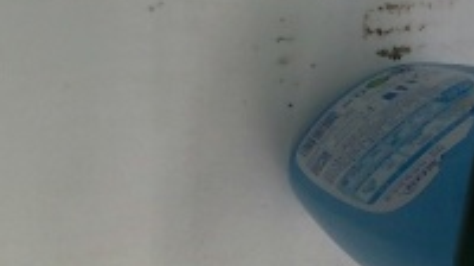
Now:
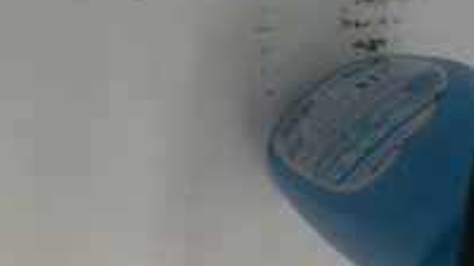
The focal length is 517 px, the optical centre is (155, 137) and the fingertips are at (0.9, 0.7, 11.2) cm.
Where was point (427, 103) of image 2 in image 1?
[465, 116]
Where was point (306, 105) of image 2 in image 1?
[329, 117]
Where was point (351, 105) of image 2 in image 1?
[379, 117]
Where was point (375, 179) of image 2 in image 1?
[412, 199]
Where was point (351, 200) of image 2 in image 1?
[387, 222]
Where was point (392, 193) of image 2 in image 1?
[432, 215]
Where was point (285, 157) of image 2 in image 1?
[309, 173]
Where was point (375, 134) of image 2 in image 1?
[408, 149]
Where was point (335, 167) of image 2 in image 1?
[365, 184]
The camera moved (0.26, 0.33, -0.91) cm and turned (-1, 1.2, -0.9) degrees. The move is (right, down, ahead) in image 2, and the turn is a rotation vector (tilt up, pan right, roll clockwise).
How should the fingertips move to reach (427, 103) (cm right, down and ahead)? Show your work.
Match in image 1: (465, 116)
Lens distortion: small
Corrected for the turn = (465, 116) rotated by (1, -1.2, 0.9) degrees = (451, 112)
Shift in x = 451 - 427 = 24 px
Pixels from centre = 451 - 155 = 296 px
Depth = (focal length * move right - pixels from centre * move ahead) / shift = (517 * 0.26 - 296 * (-0.91)) / 24 = (134.42 - (-269.36)) / 24 = 403.78 / 24 = 16.8 cm
Right of the camera = (x - centre x) * depth / focal length = (427 - 155) * 16.8 / 517 = 8.8 cm
Down from the camera = (y - centre y) * depth / focal length = (103 - 137) * 16.8 / 517 = -1.1 cm
From the fingertips = (right, down, depth) - fingertips = (8.8, -1.1, 16.8) - (0.9, 0.7, 11.2) = (7.9, -1.8, 5.6) cm
Would the fingertips close on that exact spot? no
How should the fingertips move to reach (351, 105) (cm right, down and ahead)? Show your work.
Match in image 1: (379, 117)
Lens distortion: small
Corrected for the turn = (379, 117) rotated by (1, -1.2, 0.9) degrees = (367, 112)
Shift in x = 367 - 351 = 16 px
Pixels from centre = 367 - 155 = 212 px
Depth = (focal length * move right - pixels from centre * move ahead) / shift = (517 * 0.26 - 212 * (-0.91)) / 16 = (134.42 - (-192.92)) / 16 = 327.34 / 16 = 20.5 cm
Right of the camera = (x - centre x) * depth / focal length = (351 - 155) * 20.5 / 517 = 7.8 cm
Down from the camera = (y - centre y) * depth / focal length = (105 - 137) * 20.5 / 517 = -1.3 cm
From the fingertips = (right, down, depth) - fingertips = (7.8, -1.3, 20.5) - (0.9, 0.7, 11.2) = (6.9, -2.0, 9.3) cm
Would the fingertips close on that exact spot? no
